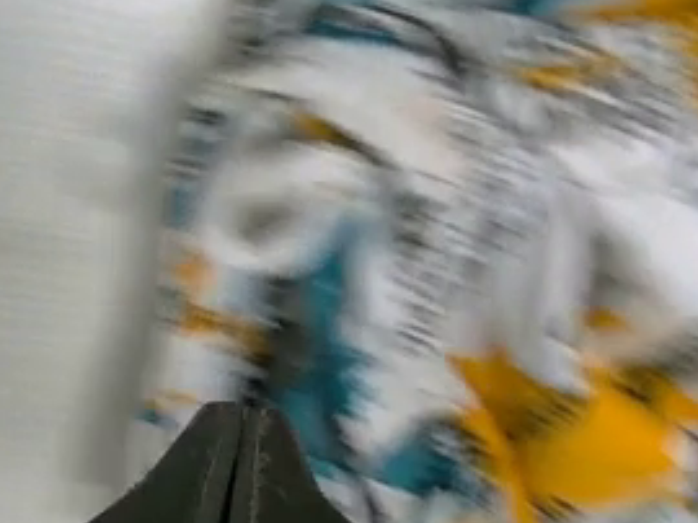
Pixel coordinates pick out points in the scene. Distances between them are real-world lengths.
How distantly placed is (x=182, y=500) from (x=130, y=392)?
19.5 centimetres

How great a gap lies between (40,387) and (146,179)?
0.223ft

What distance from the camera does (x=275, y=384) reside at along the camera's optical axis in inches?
10.49

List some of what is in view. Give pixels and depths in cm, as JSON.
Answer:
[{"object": "shorts", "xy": [585, 179], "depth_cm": 26.1}]

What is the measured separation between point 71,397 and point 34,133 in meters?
0.080

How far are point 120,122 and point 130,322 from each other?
0.058 metres

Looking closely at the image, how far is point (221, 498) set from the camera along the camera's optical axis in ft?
0.338

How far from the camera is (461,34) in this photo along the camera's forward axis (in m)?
0.244

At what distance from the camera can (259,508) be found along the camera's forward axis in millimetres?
99

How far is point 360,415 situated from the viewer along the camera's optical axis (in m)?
0.275

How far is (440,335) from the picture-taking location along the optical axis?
271 mm

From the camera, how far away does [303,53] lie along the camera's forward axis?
24.0 cm

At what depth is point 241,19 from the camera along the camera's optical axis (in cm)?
24.9

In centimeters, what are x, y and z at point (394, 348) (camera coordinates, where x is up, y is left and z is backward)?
(-2.3, -1.2, -26.9)

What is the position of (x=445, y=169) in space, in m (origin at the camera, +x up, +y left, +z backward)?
(0.022, -0.023, -0.250)
